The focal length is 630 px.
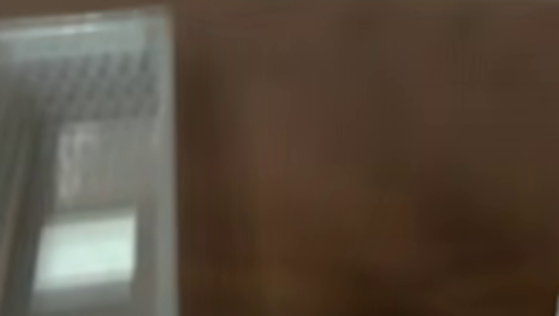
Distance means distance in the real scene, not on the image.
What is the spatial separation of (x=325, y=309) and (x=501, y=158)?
0.170m

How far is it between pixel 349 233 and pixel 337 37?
192mm

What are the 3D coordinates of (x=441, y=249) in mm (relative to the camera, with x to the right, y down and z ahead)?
(101, 56, 392)

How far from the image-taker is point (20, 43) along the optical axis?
39.3 centimetres

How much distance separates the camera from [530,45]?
1.681ft

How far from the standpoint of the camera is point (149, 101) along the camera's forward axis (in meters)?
0.432

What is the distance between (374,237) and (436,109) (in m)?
0.125

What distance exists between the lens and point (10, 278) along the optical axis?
0.386m

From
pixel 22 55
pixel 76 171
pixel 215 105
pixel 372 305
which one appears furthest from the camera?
pixel 215 105

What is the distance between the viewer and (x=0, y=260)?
15.21 inches

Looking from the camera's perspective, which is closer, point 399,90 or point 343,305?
point 343,305

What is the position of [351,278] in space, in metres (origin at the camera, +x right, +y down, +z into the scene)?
(0.043, 0.072, 0.381)

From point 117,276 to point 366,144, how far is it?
191 mm

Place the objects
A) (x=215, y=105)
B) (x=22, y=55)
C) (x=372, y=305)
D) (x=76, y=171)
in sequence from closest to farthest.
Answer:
1. (x=372, y=305)
2. (x=22, y=55)
3. (x=76, y=171)
4. (x=215, y=105)

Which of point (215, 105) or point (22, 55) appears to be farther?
point (215, 105)

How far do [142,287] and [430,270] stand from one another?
0.570 ft

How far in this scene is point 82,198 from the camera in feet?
1.384

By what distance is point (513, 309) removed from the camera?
0.365 metres

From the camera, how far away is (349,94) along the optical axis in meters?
0.480

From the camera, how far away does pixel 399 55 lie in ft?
1.670

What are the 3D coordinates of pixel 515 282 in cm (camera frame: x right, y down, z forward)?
(14.1, 7.4, 37.6)

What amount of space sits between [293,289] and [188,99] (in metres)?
0.179

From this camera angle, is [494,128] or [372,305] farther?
[494,128]
